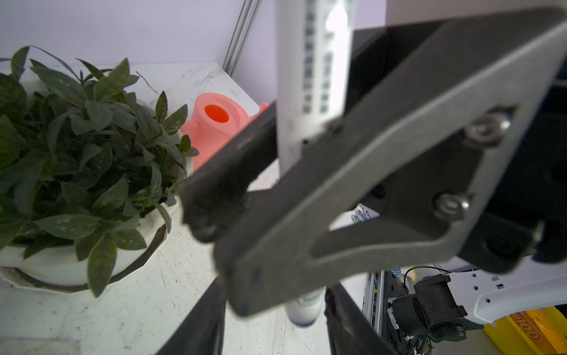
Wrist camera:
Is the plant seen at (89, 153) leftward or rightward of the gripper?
Left
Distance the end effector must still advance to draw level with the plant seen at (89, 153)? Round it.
5cm
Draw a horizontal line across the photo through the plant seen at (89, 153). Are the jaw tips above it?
No
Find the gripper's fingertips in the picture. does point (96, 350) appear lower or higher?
Lower
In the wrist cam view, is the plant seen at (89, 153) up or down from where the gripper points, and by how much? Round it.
Up: 4cm
